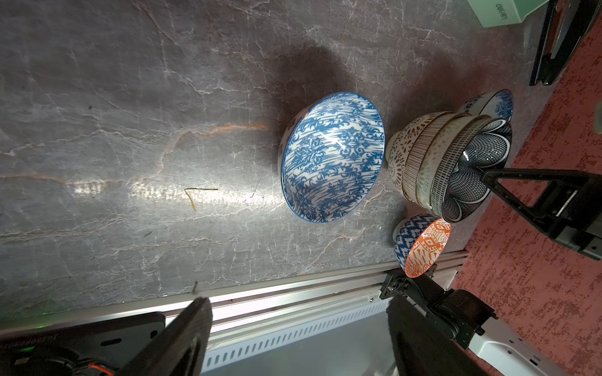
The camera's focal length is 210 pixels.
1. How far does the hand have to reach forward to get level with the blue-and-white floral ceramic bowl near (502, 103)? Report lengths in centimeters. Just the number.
28.2
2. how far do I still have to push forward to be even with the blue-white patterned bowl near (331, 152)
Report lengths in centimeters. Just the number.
17.3
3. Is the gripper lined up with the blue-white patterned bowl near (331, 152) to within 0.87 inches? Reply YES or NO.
NO
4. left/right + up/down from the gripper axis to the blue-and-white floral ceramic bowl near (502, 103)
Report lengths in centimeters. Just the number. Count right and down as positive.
[31.5, -4.8]
